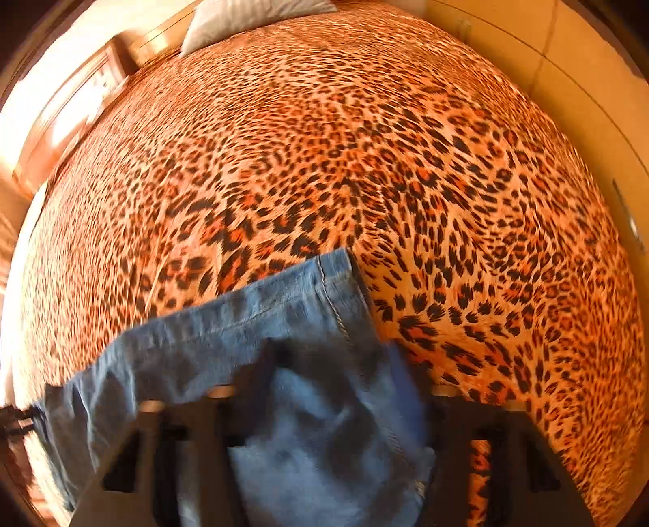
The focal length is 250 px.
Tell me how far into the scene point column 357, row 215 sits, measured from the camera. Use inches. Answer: 6.7 in.
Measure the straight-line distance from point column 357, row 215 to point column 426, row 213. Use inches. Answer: 2.0 in.
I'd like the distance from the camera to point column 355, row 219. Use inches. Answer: 6.6 in.
